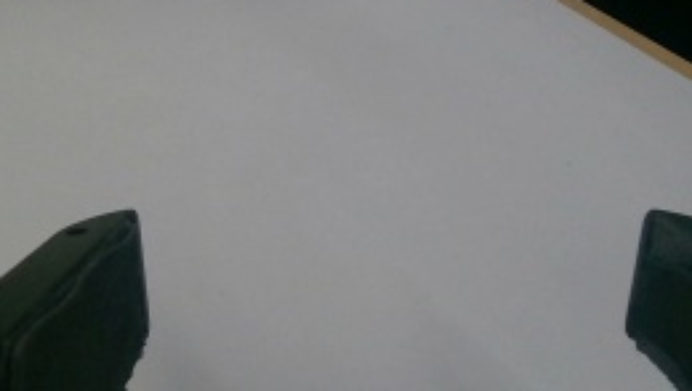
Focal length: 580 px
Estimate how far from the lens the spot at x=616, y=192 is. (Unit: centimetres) roughly 25.9 centimetres
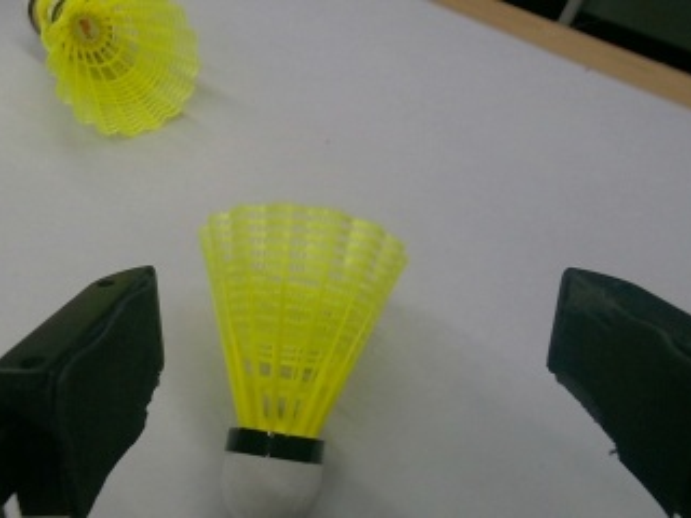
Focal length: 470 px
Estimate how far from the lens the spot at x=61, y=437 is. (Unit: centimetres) roughly 5.9 centimetres
